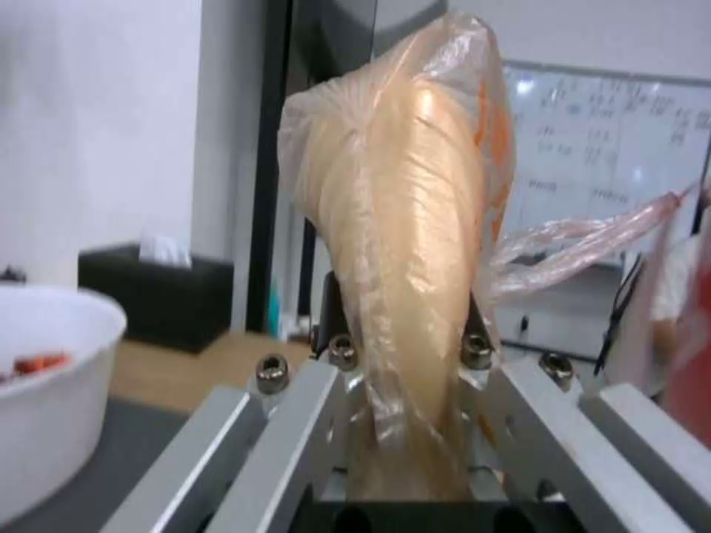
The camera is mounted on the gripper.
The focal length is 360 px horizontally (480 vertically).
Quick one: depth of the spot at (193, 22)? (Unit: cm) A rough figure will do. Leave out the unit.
63

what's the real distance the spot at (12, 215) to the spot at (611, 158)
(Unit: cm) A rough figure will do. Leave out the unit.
309

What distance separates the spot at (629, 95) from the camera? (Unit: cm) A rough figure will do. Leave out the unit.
245

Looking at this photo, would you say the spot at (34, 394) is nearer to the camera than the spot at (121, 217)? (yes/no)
yes

